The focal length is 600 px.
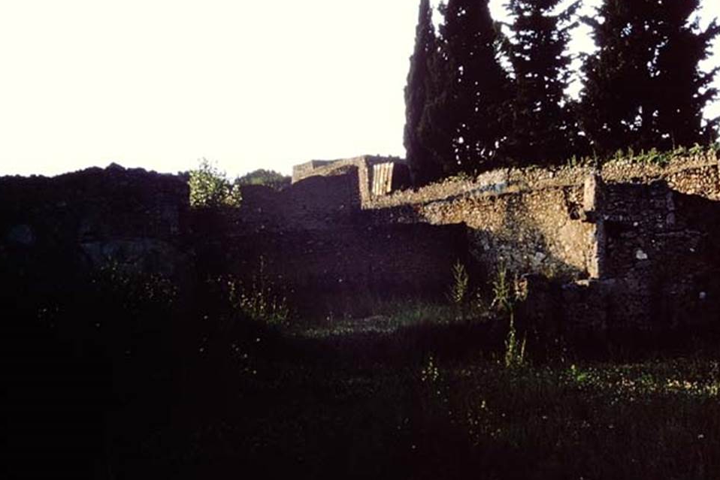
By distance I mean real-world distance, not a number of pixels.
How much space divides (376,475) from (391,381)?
2.64 meters

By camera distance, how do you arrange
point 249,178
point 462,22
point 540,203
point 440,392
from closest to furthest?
point 440,392 < point 540,203 < point 462,22 < point 249,178

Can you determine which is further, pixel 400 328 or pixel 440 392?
pixel 400 328

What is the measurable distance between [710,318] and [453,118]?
14.4m

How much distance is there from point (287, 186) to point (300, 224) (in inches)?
85.3

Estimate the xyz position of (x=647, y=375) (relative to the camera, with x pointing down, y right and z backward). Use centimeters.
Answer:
(174, 370, -779)

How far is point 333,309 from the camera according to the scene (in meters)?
11.5

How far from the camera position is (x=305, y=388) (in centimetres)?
689

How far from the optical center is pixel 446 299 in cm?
1215

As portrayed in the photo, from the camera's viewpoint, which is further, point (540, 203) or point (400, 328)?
point (540, 203)

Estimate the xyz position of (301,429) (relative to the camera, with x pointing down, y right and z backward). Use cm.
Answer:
(166, -52, -528)

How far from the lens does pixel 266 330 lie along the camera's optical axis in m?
8.96

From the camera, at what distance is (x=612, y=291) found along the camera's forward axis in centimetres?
1084

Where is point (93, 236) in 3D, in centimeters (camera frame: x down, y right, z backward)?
(-5, -464, -1042)

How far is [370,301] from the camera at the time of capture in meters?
11.8

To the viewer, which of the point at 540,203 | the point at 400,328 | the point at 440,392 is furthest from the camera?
the point at 540,203

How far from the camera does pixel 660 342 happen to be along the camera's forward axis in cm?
1032

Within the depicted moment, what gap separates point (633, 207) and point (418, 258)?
4.37 metres

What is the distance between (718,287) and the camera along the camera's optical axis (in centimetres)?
1137

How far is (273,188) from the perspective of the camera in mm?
20392

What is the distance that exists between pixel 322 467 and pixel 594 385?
160 inches

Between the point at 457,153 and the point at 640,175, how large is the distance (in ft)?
31.2

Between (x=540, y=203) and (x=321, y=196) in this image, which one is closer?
(x=540, y=203)
